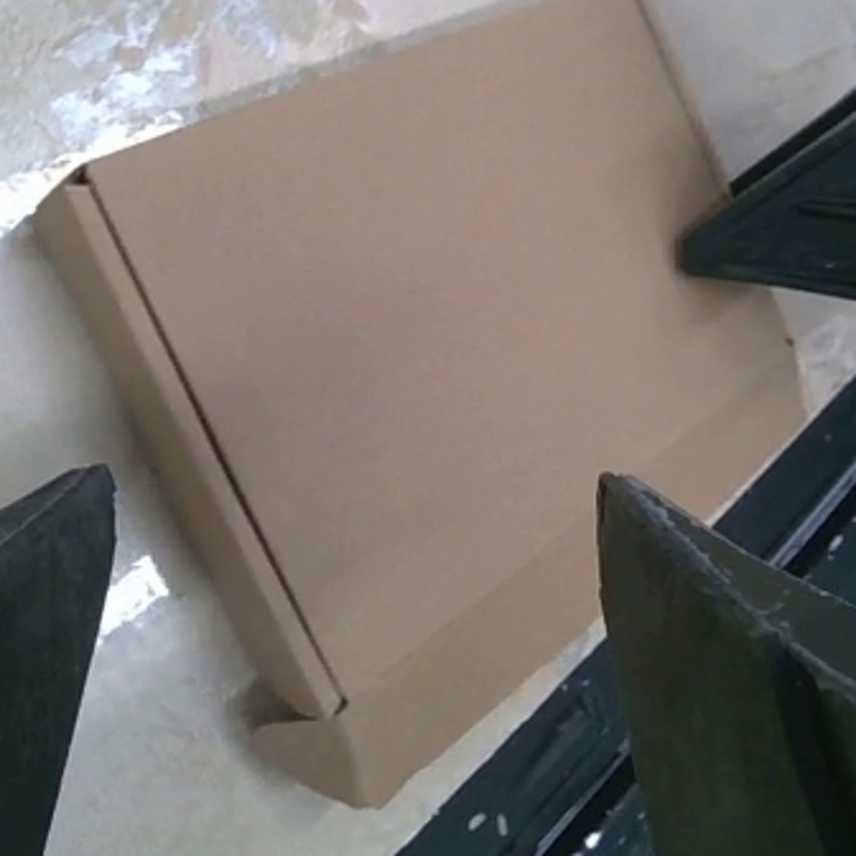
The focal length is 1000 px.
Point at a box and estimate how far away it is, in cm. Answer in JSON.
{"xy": [385, 306], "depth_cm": 24.4}
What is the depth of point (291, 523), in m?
0.220
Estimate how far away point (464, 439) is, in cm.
25.0
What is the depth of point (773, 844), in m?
0.079
